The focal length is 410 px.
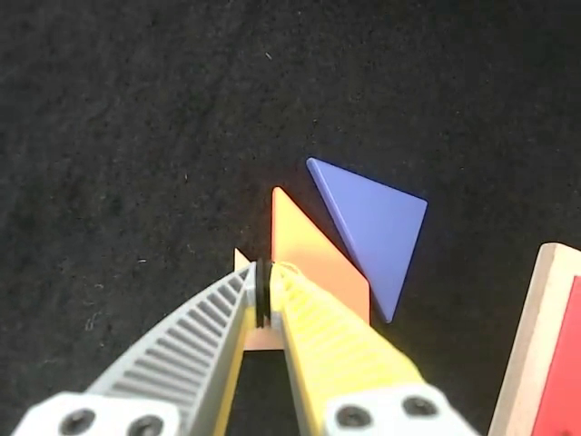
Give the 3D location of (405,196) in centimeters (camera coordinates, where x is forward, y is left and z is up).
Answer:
(15.4, -4.6, 0.6)

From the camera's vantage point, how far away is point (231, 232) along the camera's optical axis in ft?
0.500

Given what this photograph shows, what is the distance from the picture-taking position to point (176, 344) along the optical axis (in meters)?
0.093

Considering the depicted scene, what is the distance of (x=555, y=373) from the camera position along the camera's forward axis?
15.3 cm

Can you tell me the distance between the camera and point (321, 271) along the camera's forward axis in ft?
0.483

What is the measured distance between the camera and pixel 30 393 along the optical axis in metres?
0.138

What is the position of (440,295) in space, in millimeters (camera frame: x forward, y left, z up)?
(160, -62, -32)

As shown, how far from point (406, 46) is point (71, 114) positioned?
0.436 ft

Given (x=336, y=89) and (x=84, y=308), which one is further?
(x=336, y=89)

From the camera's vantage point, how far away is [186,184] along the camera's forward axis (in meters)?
0.152

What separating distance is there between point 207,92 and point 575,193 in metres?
0.156

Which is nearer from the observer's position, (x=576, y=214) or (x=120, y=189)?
(x=120, y=189)

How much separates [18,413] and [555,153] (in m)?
0.225

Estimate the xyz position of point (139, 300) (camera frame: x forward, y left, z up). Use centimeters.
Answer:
(14.6, 5.0, -3.1)

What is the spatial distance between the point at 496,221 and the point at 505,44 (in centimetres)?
7.6

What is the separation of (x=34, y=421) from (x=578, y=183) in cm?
20.2

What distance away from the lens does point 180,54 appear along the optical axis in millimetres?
158

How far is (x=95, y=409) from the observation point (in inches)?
2.80

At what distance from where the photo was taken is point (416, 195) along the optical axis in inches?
6.44

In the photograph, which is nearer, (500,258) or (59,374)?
(59,374)
